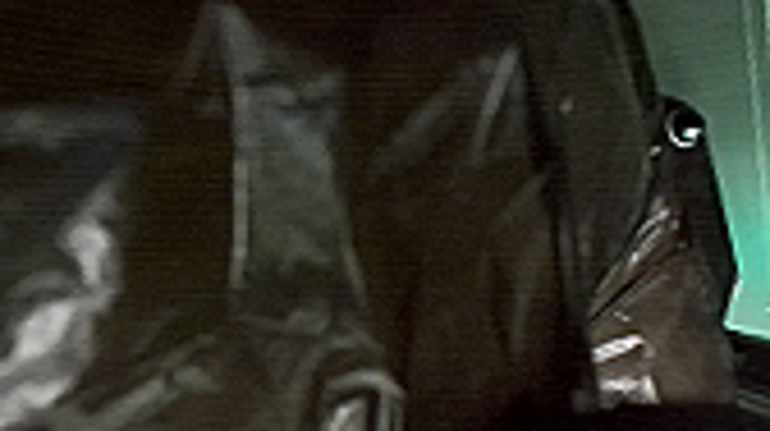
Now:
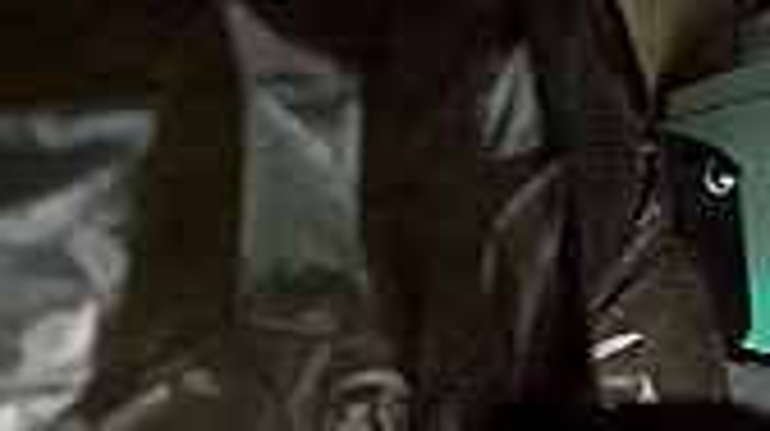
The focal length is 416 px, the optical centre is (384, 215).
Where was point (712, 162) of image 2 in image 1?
[674, 116]
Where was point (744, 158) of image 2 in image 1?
[708, 98]
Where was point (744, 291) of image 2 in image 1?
[727, 238]
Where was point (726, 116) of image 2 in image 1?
[684, 56]
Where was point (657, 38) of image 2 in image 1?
out of view
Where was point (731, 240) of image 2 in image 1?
[706, 189]
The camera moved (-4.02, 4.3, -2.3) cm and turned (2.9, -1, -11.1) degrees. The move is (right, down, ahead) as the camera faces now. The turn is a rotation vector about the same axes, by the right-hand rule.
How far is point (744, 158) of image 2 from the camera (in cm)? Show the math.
Same point in image 1: (708, 98)
Lens distortion: small
With the camera's turn undone = (708, 98) rotated by (-2.9, 1, 11.1) degrees = (731, 184)
Disparity in y = 184 - 158 = 26 px
Pixels from centre = 184 - 215 = -31 px
Depth = (focal length · move down - pixels from centre · move ahead) / disparity = (416 · 4.3 - (-31) · (-2.3)) / 26 = (1788.8 - 71.3) / 26 = 1717.5 / 26 = 66.1 cm
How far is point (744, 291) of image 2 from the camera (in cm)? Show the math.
Same point in image 1: (727, 238)
Lens distortion: small
With the camera's turn undone = (727, 238) rotated by (-2.9, 1, 11.1) degrees = (729, 328)
Disparity in y = 328 - 291 = 37 px
Pixels from centre = 328 - 215 = 113 px
Depth = (focal length · move down - pixels from centre · move ahead) / disparity = (416 · 4.3 - 113 · (-2.3)) / 37 = (1788.8 - (-259.9)) / 37 = 2048.7 / 37 = 55.4 cm
